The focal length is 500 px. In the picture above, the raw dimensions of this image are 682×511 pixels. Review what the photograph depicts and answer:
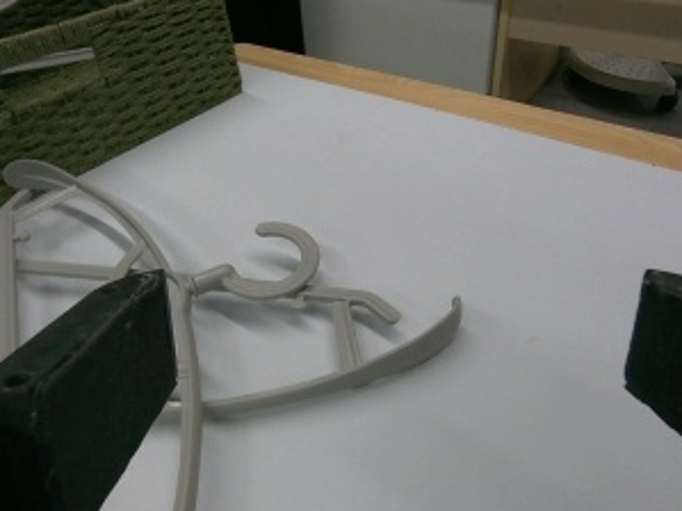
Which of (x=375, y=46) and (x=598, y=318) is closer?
(x=598, y=318)

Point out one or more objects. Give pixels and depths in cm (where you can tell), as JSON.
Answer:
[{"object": "grey hangers", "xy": [261, 284]}, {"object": "worktop", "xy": [509, 213], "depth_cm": 36.1}]

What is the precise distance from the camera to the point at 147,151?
48.2 cm

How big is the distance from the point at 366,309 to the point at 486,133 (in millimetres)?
237

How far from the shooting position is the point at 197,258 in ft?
1.17

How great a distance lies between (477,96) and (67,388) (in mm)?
549

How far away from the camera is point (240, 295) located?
29.5cm

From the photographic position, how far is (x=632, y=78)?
161.5 cm

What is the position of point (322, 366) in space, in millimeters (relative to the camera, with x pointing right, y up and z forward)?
(-10, -62, 277)

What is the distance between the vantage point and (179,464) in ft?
0.79

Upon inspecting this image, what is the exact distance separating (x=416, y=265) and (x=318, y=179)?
0.439 ft

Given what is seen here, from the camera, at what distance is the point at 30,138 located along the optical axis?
1.360 feet

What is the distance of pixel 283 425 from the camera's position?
25.1 centimetres

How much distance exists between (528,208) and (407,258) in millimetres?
105

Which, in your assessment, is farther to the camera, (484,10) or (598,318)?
(484,10)

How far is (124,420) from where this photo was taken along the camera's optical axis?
7.6 cm

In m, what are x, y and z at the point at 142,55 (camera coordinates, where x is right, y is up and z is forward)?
(-0.183, 0.184, 0.462)
